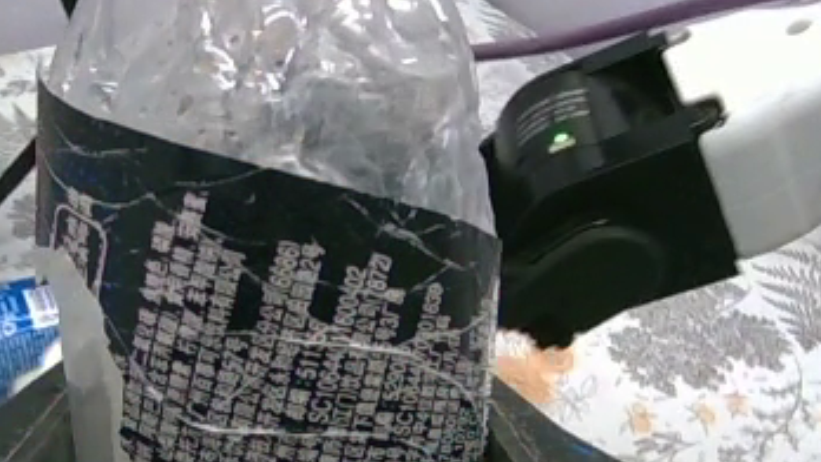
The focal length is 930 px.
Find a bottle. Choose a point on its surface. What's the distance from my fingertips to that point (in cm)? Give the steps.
Where the fingertips would meet: at (282, 372), depth ≈ 14.9 cm
Bottle: at (265, 210), depth ≈ 8.7 cm
Forward = object depth − fingertip depth = 8.7 − 14.9 = -6.2 cm
Right of the fingertips ≈ -0.1 cm
Down from the fingertips ≈ -2.3 cm
Distance = √(forward² + right² + down²) = √((-6.2)² + (-0.1)² + (-2.3)²) = 6.6 cm
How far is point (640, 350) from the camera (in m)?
0.603
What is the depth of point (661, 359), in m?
0.601
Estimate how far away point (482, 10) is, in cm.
95.9
